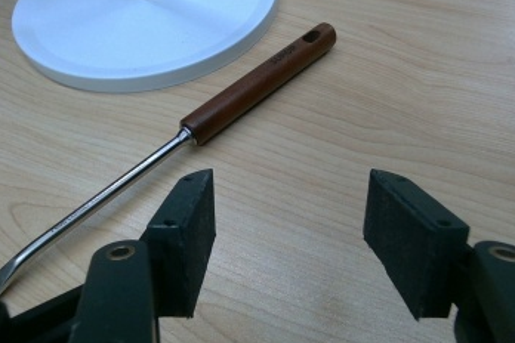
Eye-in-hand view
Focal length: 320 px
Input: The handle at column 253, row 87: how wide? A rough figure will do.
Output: 16 mm
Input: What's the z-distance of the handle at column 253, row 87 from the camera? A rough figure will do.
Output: 191 mm
